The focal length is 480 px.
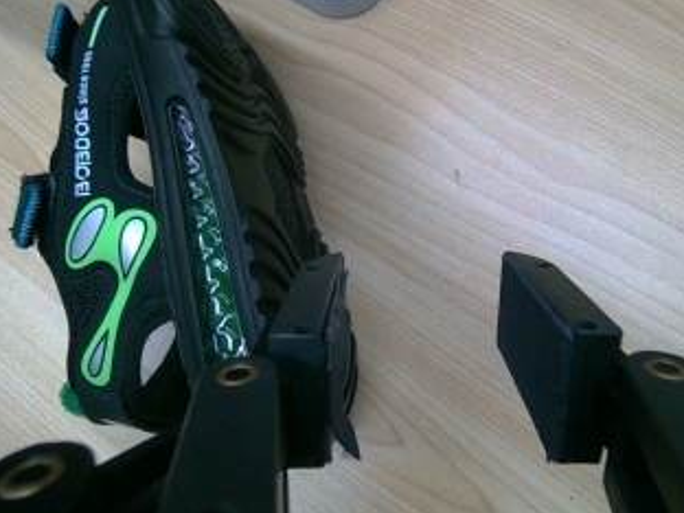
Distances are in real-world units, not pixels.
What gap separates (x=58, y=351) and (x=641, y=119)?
0.868ft

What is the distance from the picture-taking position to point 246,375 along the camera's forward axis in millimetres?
72

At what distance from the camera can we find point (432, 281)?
190 millimetres

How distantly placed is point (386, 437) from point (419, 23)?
183 millimetres

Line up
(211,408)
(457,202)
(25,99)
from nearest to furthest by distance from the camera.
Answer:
(211,408)
(457,202)
(25,99)

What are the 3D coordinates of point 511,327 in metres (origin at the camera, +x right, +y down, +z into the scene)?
(0.035, 0.014, 0.094)

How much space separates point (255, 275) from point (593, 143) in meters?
0.15

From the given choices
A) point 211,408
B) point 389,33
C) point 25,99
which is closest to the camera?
point 211,408

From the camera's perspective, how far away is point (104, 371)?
0.14 meters

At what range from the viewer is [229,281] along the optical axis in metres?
0.13

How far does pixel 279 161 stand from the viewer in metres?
0.16

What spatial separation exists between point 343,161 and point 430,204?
43 mm

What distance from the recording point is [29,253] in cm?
22.1

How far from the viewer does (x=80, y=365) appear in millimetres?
149

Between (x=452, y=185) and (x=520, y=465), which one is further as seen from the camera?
(x=452, y=185)

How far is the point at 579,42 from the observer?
20.4cm

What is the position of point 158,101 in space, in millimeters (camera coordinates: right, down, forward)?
(-49, -42, 134)

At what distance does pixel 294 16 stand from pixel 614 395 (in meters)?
0.22

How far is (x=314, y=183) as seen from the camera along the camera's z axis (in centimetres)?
20.9

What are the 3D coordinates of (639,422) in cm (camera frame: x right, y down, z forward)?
(3.9, 2.2, 6.0)

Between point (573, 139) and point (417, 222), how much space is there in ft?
0.25

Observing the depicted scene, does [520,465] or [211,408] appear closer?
[211,408]

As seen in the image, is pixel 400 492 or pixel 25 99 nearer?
pixel 400 492
